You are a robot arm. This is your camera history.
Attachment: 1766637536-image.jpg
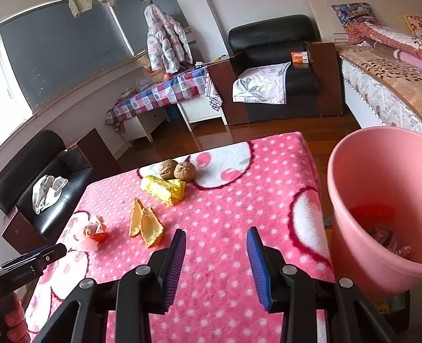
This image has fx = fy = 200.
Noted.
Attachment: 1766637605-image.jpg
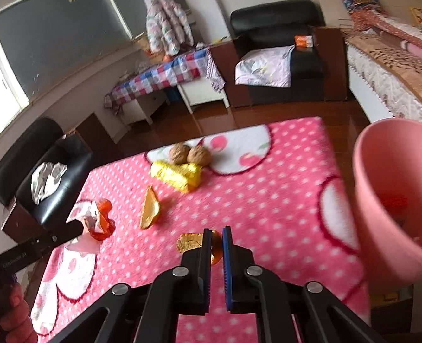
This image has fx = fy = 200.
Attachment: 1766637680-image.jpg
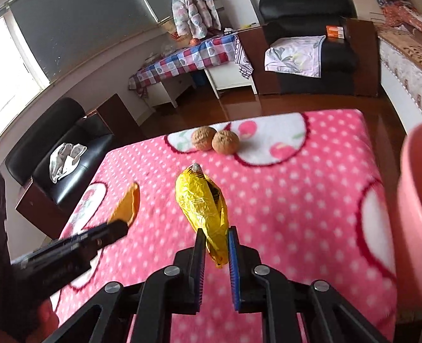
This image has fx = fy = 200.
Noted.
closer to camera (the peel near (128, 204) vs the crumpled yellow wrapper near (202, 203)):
crumpled yellow wrapper
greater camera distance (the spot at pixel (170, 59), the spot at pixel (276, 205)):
spot at pixel (170, 59)
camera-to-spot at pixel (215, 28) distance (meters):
1.46
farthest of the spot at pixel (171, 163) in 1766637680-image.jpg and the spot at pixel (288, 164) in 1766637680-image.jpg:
spot at pixel (171, 163) in 1766637680-image.jpg
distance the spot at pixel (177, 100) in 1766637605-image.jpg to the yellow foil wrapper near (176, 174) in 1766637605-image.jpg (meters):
2.13
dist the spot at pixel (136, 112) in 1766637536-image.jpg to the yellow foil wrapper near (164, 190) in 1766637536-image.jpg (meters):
1.77
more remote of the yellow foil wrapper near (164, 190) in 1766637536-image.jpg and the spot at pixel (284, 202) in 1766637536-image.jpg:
yellow foil wrapper near (164, 190) in 1766637536-image.jpg
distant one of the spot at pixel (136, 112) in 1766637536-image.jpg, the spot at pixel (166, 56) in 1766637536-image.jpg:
spot at pixel (136, 112) in 1766637536-image.jpg
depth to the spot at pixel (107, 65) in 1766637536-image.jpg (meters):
1.86
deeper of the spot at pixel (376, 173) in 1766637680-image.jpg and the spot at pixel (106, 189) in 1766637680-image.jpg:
spot at pixel (106, 189) in 1766637680-image.jpg
